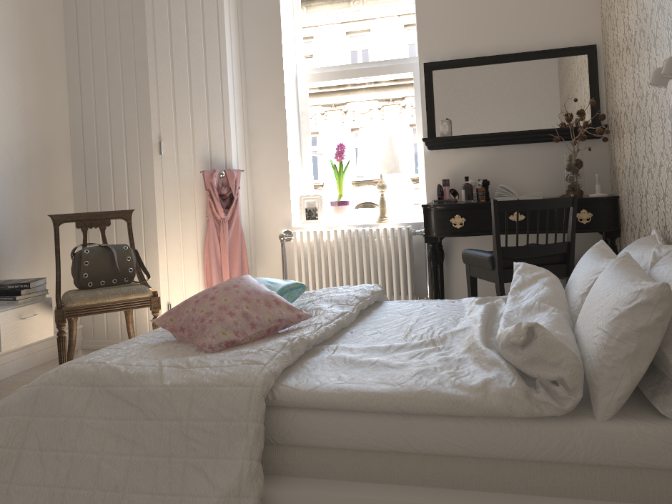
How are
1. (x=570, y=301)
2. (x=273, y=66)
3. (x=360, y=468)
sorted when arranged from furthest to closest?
(x=273, y=66), (x=570, y=301), (x=360, y=468)

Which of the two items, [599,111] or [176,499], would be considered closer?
[176,499]

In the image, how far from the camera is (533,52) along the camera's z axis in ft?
12.4

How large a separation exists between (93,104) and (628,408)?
3648mm

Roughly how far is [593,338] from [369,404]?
54 cm

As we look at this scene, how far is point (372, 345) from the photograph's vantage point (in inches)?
73.5

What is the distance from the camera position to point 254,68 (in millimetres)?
4362

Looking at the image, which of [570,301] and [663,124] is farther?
[663,124]

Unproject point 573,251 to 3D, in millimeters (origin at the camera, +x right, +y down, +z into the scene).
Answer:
(1174, -4, 3114)

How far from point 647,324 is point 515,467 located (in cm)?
42

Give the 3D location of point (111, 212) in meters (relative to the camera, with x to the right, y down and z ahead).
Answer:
(-1.35, -0.24, 3.80)

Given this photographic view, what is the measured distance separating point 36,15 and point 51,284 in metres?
1.67

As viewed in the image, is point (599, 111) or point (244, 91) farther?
point (244, 91)

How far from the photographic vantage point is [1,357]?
142 inches

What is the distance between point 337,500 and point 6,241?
2.92 m

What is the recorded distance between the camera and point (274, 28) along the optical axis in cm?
428

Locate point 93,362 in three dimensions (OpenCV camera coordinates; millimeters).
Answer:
(-670, 301, 1799)

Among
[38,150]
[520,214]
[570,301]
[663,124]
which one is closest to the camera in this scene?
[570,301]

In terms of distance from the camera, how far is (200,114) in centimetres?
405

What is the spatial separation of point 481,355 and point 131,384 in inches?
35.3

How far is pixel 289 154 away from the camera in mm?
4388

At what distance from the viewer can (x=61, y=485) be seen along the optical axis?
1632 mm

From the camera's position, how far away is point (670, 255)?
1.68 metres
